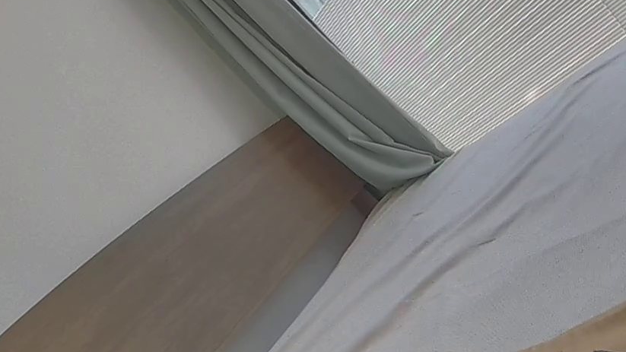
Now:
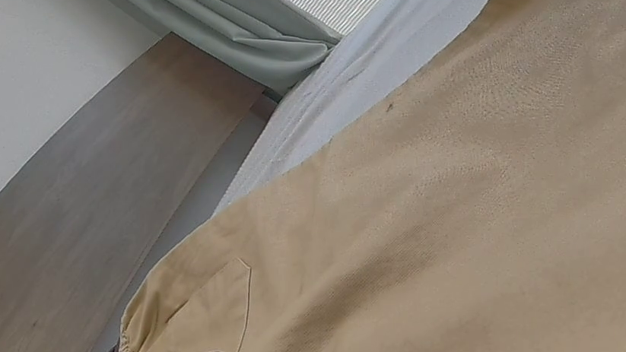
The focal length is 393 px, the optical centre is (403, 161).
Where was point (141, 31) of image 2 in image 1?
[260, 110]
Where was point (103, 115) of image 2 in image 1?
[217, 187]
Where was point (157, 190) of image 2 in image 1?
[258, 268]
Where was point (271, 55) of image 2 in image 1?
[381, 158]
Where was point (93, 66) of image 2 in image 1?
[212, 135]
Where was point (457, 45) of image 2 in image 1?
[615, 314]
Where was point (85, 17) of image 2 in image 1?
[210, 87]
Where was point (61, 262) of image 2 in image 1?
[160, 320]
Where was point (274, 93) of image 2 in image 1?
[375, 190]
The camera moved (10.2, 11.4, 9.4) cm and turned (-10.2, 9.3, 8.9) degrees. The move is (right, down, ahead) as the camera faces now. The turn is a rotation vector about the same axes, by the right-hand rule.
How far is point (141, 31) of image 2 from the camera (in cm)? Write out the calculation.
Match in image 1: (260, 110)
Lens distortion: too large to triangulate
Estimated depth ≈ 112.4 cm
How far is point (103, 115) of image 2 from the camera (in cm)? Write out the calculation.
Match in image 1: (217, 187)
Lens distortion: too large to triangulate
Estimated depth ≈ 91.9 cm
